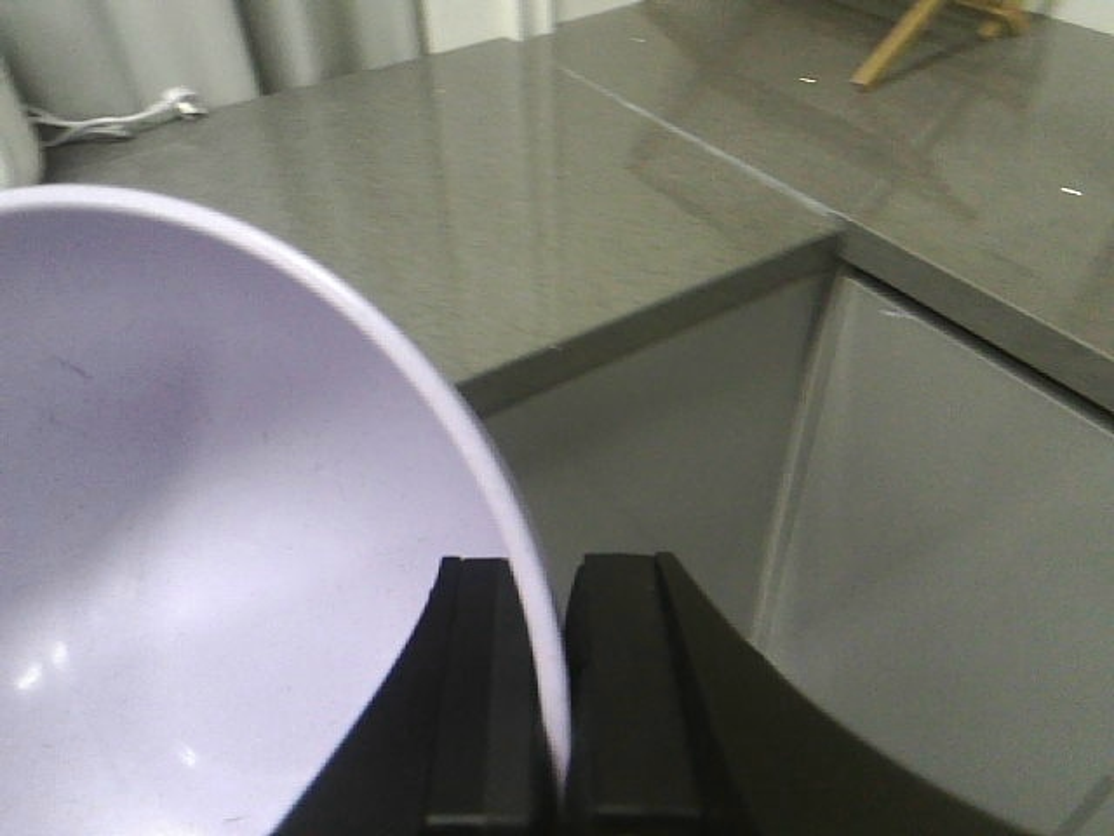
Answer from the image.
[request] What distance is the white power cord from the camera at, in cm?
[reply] Approx. 99.9 centimetres.
